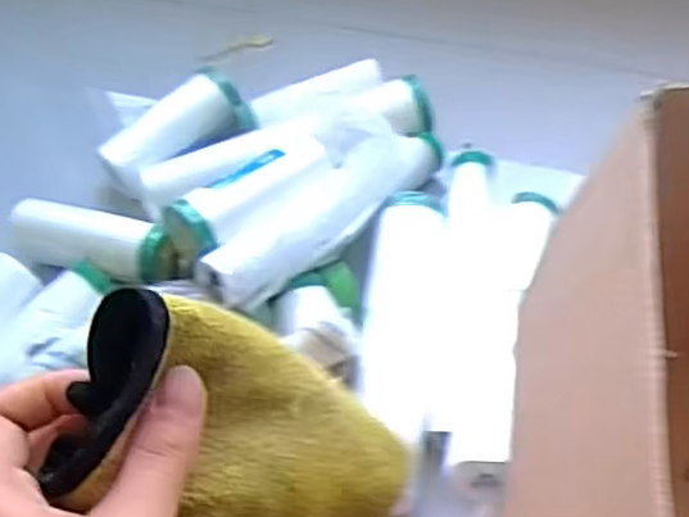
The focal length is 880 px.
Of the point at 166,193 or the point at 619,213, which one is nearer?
the point at 619,213

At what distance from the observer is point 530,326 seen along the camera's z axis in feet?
2.239

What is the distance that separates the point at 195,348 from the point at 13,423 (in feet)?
0.193

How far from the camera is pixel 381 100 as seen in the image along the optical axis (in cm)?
98.5

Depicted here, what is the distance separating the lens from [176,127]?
101.9 cm

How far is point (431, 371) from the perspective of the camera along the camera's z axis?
0.801 m

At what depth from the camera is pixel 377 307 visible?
32.76 inches

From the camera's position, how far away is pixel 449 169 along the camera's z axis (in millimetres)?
970

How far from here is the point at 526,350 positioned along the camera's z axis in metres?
0.678

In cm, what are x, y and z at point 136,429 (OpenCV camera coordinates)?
(-6.1, 5.1, 26.0)

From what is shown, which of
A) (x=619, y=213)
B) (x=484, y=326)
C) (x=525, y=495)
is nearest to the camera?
(x=619, y=213)

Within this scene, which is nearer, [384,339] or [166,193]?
[384,339]

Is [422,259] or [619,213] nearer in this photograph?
[619,213]

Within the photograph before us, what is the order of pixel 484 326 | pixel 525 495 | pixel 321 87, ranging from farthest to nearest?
1. pixel 321 87
2. pixel 484 326
3. pixel 525 495

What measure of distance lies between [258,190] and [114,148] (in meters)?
0.219

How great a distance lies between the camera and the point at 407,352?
31.91 inches

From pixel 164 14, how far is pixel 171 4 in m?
0.031

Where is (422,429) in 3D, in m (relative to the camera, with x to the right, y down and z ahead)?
(0.071, 0.155, 0.783)

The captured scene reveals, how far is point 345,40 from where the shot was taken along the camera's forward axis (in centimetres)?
117.6

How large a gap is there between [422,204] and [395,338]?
0.511 ft

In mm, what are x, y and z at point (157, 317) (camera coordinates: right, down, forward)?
(-53, 18, 257)

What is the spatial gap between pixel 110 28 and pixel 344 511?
2042 mm

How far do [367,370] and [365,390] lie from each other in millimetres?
19
